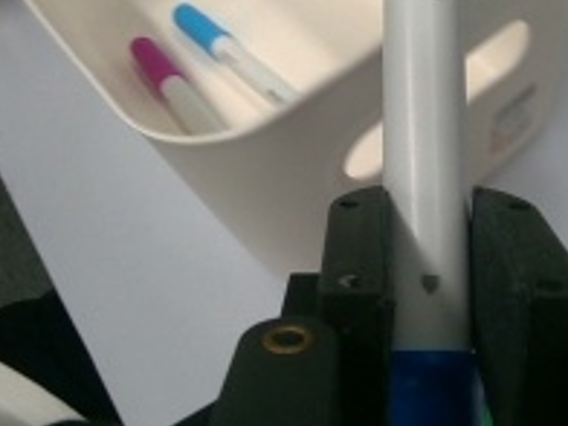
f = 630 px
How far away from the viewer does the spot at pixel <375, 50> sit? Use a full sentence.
The camera sees the spot at pixel <375, 50> at a depth of 171 millimeters.
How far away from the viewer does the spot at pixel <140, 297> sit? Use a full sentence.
The camera sees the spot at pixel <140, 297> at a depth of 329 millimeters.
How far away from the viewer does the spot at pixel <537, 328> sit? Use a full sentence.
The camera sees the spot at pixel <537, 328> at a depth of 69 millimeters.
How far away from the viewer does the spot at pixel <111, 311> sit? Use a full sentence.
The camera sees the spot at pixel <111, 311> at a depth of 330 millimeters.
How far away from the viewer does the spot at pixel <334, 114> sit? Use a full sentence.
The camera sees the spot at pixel <334, 114> at a depth of 183 millimeters.
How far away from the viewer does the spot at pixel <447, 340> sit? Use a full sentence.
The camera sees the spot at pixel <447, 340> at a depth of 91 millimeters.
